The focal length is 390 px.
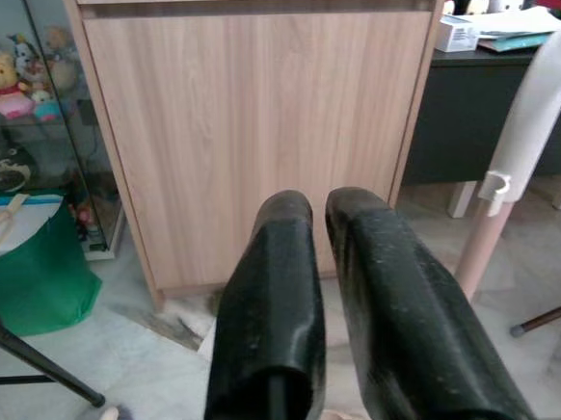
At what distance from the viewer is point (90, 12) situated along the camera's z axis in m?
0.571

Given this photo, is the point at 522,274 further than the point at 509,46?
Yes

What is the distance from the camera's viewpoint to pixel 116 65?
0.619 metres

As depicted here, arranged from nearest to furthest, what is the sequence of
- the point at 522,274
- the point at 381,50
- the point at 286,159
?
1. the point at 381,50
2. the point at 286,159
3. the point at 522,274

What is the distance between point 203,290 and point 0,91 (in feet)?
2.239

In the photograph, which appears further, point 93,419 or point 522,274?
point 522,274

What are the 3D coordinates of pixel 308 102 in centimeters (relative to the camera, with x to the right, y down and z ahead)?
(5.1, -19.5, 71.2)

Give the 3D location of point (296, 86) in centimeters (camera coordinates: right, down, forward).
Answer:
(2.8, -21.8, 69.0)

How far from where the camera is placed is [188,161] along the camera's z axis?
2.444 ft

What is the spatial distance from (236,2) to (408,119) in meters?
0.385

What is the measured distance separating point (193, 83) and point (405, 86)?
38.3 cm

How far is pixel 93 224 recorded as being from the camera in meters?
1.058

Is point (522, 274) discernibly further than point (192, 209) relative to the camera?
Yes

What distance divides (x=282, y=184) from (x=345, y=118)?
18.2cm

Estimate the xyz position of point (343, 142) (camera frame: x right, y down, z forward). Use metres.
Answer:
(0.124, -0.133, 0.774)

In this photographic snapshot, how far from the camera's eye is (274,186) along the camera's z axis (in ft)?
2.663

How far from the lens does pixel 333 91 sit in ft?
2.316

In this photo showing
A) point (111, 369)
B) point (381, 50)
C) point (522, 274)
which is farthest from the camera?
point (522, 274)

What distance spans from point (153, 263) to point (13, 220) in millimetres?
344

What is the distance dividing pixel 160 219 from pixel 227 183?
16.4 cm

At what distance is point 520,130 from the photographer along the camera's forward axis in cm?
23.3

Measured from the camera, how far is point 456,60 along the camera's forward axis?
88.3cm

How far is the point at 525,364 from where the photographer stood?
35.40 inches
